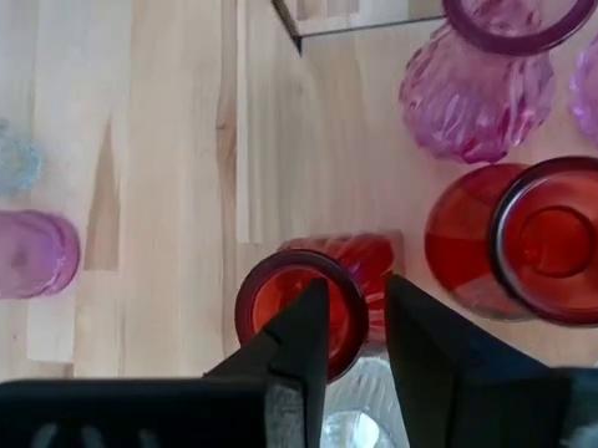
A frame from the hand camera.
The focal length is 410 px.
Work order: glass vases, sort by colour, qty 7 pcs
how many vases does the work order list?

7 pcs

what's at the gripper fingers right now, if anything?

red glass vase, not clear if gripped yet

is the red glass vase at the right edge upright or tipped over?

upright

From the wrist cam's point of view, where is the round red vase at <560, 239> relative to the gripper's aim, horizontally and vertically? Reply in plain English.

Jog 5.7 cm right and 1.3 cm up.

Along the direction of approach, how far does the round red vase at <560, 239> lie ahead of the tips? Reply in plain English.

The round red vase at <560, 239>: 0.9 cm.

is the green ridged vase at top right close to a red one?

The ridged vase at top right is pinkish purple, not green, and yes, there's a red one just below it.

